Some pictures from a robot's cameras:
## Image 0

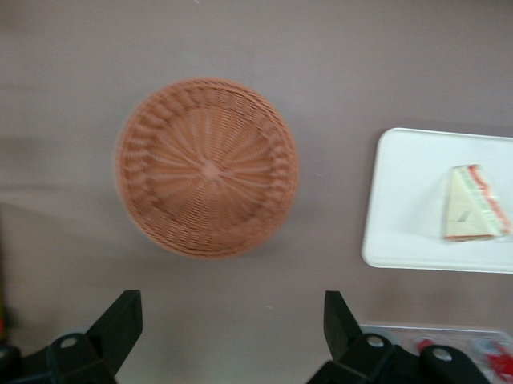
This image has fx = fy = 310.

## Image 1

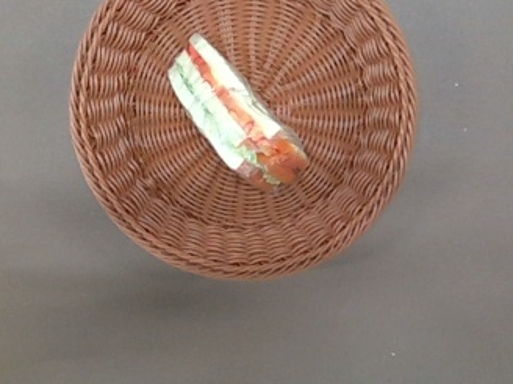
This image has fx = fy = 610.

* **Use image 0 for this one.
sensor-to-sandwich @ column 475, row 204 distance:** 53.0 centimeters.
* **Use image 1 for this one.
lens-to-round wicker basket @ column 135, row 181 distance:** 56.0 centimeters.
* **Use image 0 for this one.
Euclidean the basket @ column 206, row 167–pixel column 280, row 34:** 25.8 centimeters.
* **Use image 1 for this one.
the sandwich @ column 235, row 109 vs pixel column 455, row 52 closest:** The sandwich @ column 235, row 109.
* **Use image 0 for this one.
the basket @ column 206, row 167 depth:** 54.3 centimeters.
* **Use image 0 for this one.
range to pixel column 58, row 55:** 50.6 centimeters.
